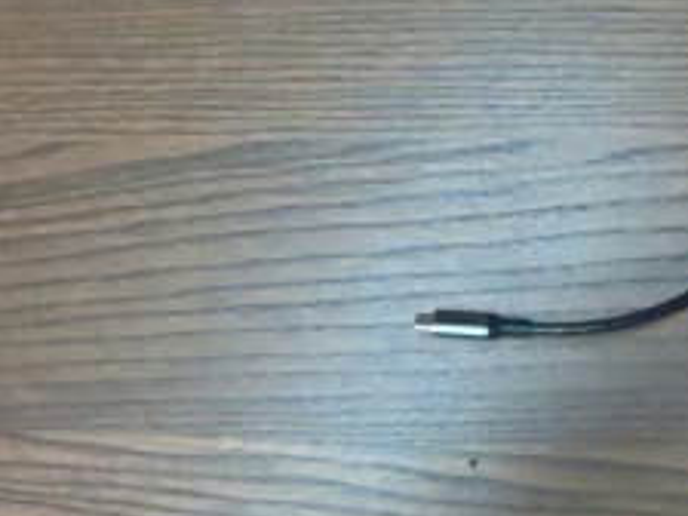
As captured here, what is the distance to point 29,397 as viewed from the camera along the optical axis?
42.3 cm

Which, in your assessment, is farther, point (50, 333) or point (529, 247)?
point (50, 333)

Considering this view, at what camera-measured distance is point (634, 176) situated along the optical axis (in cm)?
38.0

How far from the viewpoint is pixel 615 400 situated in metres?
0.38

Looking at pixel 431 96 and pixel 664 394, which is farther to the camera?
pixel 431 96

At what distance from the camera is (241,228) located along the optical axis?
0.41 meters

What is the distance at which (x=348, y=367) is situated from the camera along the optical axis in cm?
39.7

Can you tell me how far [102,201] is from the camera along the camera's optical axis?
423mm

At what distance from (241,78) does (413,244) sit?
3.93 inches

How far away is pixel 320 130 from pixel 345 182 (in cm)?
2.4

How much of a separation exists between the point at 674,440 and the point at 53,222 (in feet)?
0.87

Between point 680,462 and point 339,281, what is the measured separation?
0.487 ft

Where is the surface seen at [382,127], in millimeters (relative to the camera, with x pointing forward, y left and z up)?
(401, -16, 53)

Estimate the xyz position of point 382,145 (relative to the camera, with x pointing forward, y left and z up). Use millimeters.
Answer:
(401, -16, 45)

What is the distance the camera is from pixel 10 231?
430 millimetres

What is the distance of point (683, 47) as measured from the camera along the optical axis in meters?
0.38

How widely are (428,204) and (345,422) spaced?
0.301ft

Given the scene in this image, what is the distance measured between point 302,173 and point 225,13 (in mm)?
76

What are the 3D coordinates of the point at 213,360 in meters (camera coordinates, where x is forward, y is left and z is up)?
(0.409, 0.051, -0.041)

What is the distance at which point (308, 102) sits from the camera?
16.08 inches
